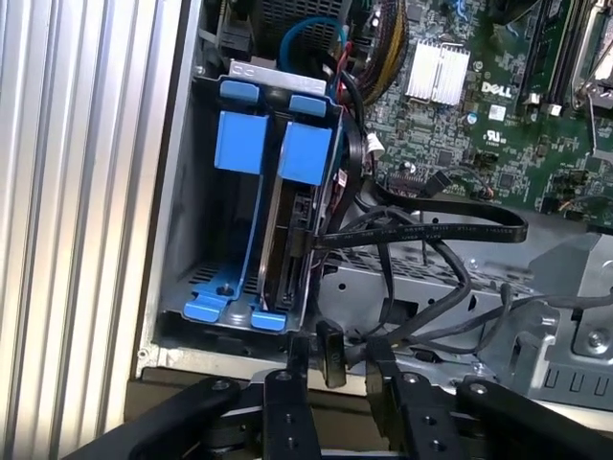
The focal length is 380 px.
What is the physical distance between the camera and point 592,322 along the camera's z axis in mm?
254

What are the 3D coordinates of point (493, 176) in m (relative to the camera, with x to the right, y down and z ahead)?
(0.158, -0.048, 0.319)

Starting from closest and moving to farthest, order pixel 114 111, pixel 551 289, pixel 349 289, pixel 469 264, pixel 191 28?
pixel 191 28 < pixel 349 289 < pixel 551 289 < pixel 114 111 < pixel 469 264

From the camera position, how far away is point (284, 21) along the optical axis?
229 mm

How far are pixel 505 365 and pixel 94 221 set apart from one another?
0.327 metres

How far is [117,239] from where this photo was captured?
1.068ft

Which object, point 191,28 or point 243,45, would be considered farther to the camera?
point 243,45

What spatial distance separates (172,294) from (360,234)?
100mm

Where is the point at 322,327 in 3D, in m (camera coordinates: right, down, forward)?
(0.007, 0.041, 0.165)

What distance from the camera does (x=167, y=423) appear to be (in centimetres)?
9.0

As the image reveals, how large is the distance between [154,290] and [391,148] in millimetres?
219

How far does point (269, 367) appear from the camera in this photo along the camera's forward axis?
0.174 metres

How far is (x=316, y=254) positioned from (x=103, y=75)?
0.248m

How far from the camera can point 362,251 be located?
0.306 m

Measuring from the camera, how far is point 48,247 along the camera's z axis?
1.056 feet

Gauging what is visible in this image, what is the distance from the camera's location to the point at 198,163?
0.210 m

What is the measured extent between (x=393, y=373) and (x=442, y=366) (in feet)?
0.383

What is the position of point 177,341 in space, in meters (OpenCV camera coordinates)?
(-0.060, 0.050, 0.175)

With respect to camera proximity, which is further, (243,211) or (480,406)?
(243,211)

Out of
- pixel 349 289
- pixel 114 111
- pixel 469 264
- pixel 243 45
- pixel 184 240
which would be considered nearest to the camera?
pixel 243 45

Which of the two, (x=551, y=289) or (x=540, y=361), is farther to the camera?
(x=551, y=289)

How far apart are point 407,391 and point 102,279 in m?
0.305

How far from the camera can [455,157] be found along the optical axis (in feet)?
1.030
